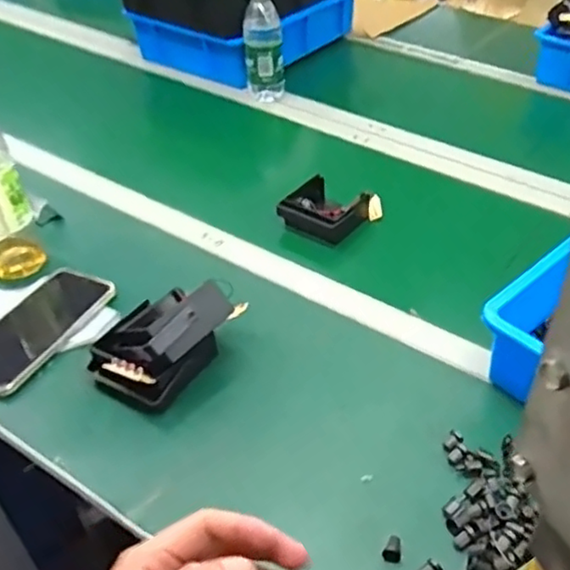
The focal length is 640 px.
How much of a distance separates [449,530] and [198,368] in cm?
29.2

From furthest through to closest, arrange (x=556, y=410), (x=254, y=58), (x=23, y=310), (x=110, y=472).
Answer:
(x=254, y=58), (x=23, y=310), (x=110, y=472), (x=556, y=410)

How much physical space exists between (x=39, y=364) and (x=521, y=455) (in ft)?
1.818

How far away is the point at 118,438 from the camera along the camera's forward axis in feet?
2.035

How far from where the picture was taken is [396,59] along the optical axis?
52.20 inches

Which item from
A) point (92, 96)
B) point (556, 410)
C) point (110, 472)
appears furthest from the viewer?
point (92, 96)

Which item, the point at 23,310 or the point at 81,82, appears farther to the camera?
the point at 81,82

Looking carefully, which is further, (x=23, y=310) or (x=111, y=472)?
(x=23, y=310)

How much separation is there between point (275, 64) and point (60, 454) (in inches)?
28.62

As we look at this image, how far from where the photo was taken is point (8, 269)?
31.33 inches

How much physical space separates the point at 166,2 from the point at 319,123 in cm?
33.6

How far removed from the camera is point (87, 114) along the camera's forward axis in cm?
141.9

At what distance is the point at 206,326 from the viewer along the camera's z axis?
0.626 metres

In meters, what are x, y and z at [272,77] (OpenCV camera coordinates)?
(-0.016, -0.348, 1.099)

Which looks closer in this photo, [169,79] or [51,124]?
[169,79]

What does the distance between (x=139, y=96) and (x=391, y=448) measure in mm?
992

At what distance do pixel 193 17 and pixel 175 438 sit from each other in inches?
32.03

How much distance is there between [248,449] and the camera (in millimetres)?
615

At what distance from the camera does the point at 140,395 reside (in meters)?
0.619

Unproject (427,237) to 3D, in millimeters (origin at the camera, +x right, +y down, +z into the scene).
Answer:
(196, -64, 858)

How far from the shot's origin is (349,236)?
85.9 cm

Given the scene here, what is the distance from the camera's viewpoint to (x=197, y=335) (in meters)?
0.620

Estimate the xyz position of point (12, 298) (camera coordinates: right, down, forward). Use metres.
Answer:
(-0.286, 0.014, 0.747)
